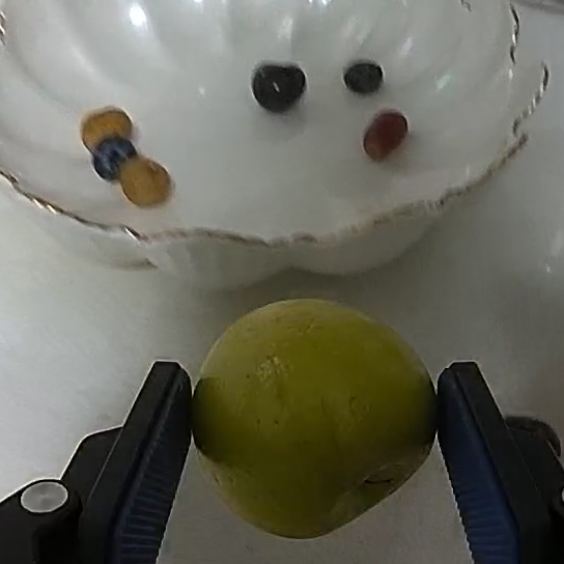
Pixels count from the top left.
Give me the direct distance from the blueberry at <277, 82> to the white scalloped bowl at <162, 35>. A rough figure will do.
It comes to 10 cm.
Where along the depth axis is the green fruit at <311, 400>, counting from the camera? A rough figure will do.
About 11 cm from the camera.
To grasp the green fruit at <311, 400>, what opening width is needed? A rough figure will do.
About 4 cm, judging by the image.
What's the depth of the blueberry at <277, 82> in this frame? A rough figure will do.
Somewhere near 34 cm.
